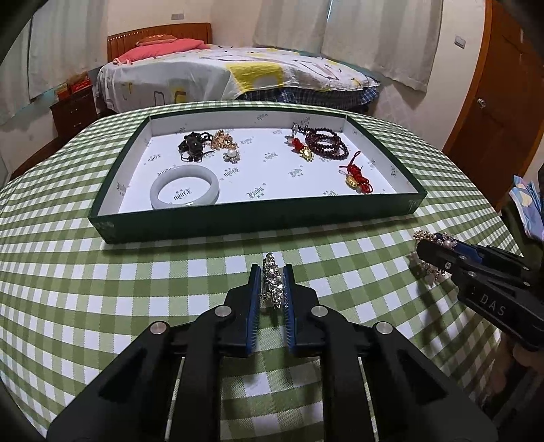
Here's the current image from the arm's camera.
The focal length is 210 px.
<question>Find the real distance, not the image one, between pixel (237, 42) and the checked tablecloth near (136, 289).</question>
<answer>approx. 105.7 inches</answer>
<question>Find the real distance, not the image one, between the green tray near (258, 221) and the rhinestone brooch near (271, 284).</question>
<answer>approx. 2.1 inches</answer>
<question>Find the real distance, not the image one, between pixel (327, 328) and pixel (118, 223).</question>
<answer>approx. 6.0 inches</answer>
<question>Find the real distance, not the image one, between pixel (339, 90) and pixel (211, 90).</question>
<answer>approx. 28.5 inches</answer>
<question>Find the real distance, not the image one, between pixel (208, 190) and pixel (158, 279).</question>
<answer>approx. 3.6 inches</answer>
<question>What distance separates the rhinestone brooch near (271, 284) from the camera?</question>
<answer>approx. 4.9 inches</answer>
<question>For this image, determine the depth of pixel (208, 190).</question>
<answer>approx. 7.2 inches</answer>
